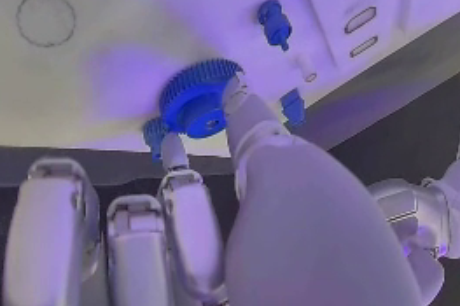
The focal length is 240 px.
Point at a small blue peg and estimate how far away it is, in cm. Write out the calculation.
Pixel: (277, 23)
Edge pixels: (264, 3), (287, 50)
Size in the image = sqrt((287 - 264)^2 + (50 - 3)^2) = 52 px
True size: about 2.3 cm
Distance from the camera = focal length * true size / size in the image = 240 * 2.3 / 52 = 10.6 cm
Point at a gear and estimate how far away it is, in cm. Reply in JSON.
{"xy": [198, 95], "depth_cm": 13.7}
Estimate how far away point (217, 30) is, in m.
0.114
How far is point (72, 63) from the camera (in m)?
0.088
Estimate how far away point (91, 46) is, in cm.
8.7
